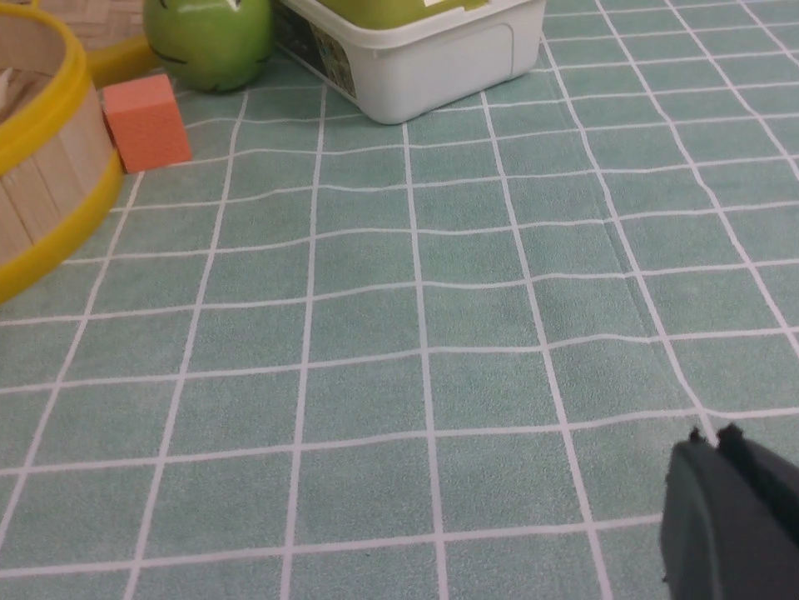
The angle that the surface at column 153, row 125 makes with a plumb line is 2°.
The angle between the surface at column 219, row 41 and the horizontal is 86°.
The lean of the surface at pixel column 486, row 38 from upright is 11°.
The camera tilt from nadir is 47°.
